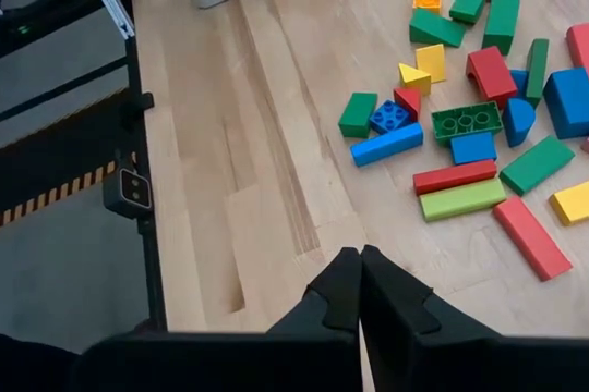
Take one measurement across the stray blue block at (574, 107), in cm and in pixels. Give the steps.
Physical size ≈ 6.6 cm
Edges: (562, 71), (583, 135)
Apparent size = √((583 − 562)² + (135 − 71)²) = 67 px
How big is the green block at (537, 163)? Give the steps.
Physical size ≈ 6.4 cm
Edges: (509, 184), (563, 145)
Apparent size = √((563 − 509)² + (184 − 145)²) = 67 px
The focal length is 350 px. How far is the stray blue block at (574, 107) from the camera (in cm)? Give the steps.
Depth = focal length × physical size ÷ apparent size = 350 × 6.6 ÷ 67 = 34.5 cm
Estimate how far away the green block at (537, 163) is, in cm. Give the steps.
Depth = focal length × physical size ÷ apparent size = 350 × 6.4 ÷ 67 = 33.4 cm
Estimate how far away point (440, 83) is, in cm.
40.1
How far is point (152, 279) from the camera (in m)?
0.402
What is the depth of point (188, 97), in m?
0.493
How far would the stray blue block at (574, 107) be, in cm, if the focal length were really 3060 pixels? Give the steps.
Depth = focal length × physical size ÷ apparent size = 3060 × 6.6 ÷ 67 = 301.4 cm
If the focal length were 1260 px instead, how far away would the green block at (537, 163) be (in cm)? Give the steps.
Depth = focal length × physical size ÷ apparent size = 1260 × 6.4 ÷ 67 = 120.4 cm
